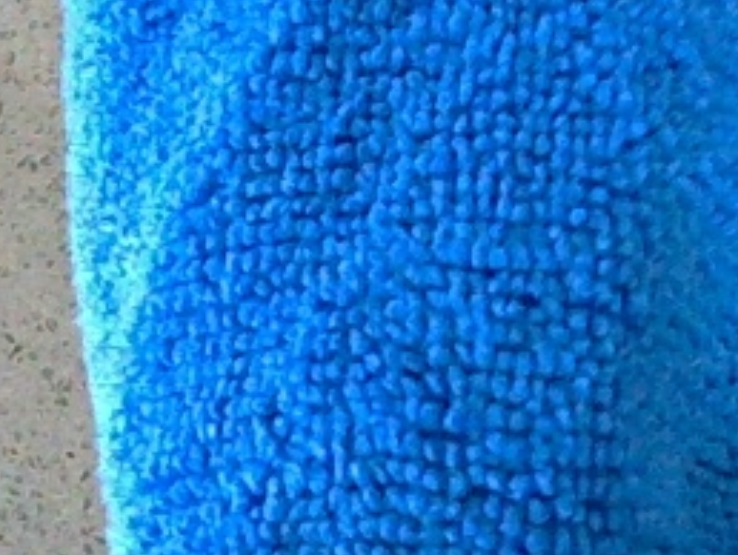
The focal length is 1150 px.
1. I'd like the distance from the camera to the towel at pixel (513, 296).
approx. 7.5 cm
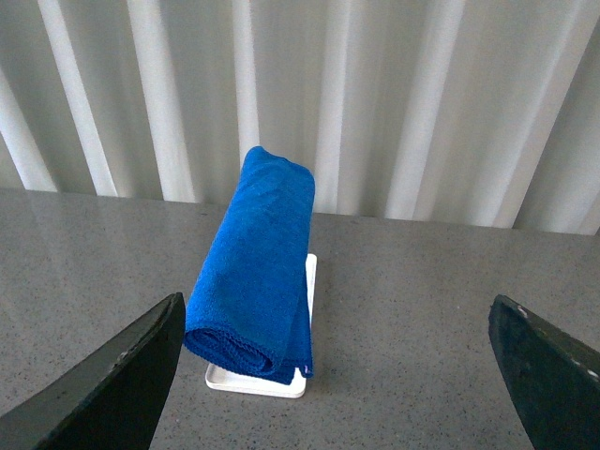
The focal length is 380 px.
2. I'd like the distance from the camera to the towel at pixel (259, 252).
approx. 33.4 cm
